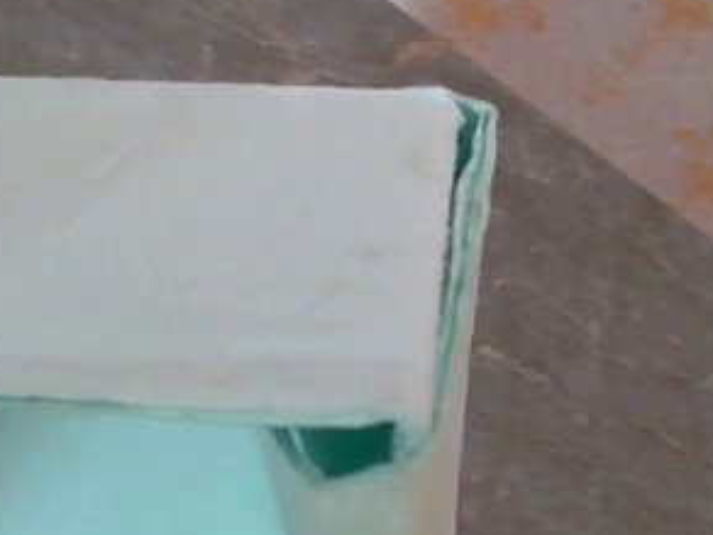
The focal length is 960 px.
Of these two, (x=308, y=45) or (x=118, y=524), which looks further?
(x=308, y=45)

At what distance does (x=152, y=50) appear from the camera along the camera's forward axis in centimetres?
37.7

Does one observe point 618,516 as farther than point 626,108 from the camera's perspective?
No

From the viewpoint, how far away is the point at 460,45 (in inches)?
18.43

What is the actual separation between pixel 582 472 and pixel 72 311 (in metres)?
0.34

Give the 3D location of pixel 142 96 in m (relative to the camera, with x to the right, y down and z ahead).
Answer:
(-0.018, -0.014, 0.082)

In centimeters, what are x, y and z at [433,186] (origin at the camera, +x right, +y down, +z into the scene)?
(0.6, -0.6, 7.1)

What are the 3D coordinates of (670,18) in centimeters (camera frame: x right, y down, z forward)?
(13.8, -10.9, 42.2)

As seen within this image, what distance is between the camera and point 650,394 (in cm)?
40.9

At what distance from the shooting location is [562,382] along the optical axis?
0.39 metres

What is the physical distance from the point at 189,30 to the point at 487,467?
0.689 ft

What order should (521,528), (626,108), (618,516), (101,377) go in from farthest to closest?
(626,108) → (618,516) → (521,528) → (101,377)

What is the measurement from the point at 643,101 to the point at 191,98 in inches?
15.98

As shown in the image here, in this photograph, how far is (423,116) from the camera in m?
0.08

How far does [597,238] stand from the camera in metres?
0.45

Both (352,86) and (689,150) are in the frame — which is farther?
(689,150)

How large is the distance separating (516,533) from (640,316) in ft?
0.45

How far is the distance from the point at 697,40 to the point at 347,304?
408mm

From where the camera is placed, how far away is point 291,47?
1.360ft

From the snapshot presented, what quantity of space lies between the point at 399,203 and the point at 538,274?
0.35 meters

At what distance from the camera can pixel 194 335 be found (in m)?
0.06

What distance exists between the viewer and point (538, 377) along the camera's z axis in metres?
0.38

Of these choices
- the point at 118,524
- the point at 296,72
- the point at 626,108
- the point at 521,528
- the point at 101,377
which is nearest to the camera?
the point at 101,377
